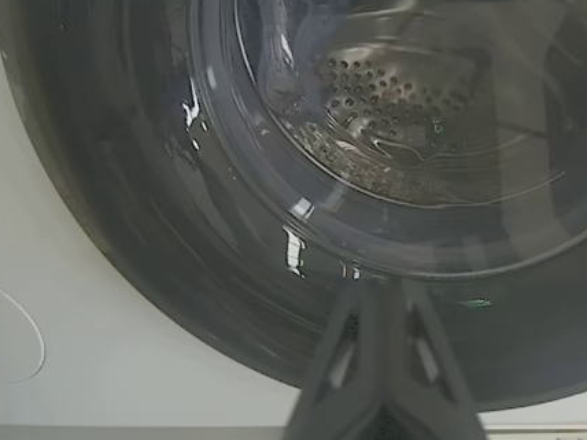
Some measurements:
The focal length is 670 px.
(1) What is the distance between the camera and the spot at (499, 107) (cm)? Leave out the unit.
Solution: 40
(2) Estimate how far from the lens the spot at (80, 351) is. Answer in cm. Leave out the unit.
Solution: 55
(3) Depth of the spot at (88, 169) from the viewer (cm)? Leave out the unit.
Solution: 42
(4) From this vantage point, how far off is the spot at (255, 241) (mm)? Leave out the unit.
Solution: 442
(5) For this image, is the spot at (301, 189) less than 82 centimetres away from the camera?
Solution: Yes.
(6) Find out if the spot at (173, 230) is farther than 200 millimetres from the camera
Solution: Yes.
